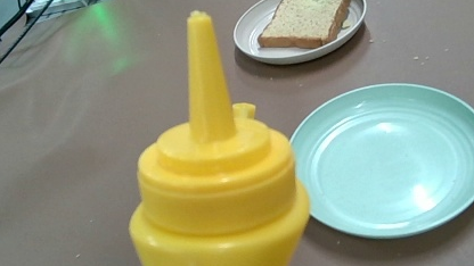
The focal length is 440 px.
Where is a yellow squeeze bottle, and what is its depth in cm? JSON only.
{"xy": [220, 217], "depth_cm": 9.3}
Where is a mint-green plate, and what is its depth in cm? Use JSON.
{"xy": [394, 158], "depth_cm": 44.7}
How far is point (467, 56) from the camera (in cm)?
53.3
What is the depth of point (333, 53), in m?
0.608
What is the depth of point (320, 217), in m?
0.400
